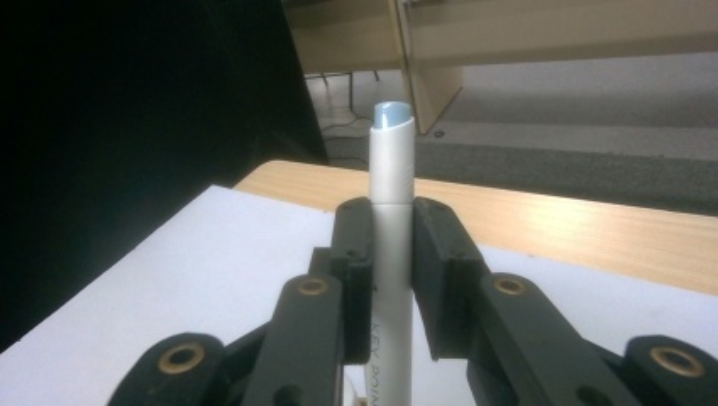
The distance from the camera to the spot at pixel 449,117 is 1.91 m.
From the spot at pixel 452,164 to the spot at pixel 706,117 it is 0.98 m.
In the real scene, the spot at pixel 432,163 and the spot at pixel 251,276 are separated by 1.37 m, point to point.
The estimated depth of the spot at pixel 432,163 from the camera is 1.62 m.
The spot at pixel 251,276 appears at a camera distance of 0.34 m.
Going straight from the spot at pixel 449,117 to the spot at pixel 134,75 covers 1.47 m.
From the viewpoint of this photo, the spot at pixel 706,117 is 1.43 m away.
